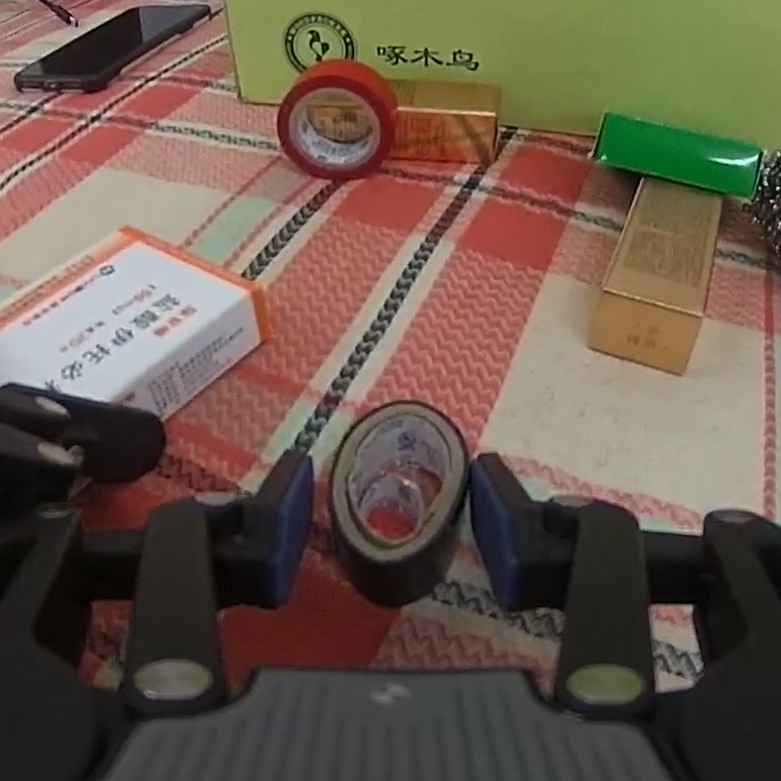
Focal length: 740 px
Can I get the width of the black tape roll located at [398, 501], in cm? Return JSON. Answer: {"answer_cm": 2.5}
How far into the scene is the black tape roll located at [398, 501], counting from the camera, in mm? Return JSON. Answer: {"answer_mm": 141}
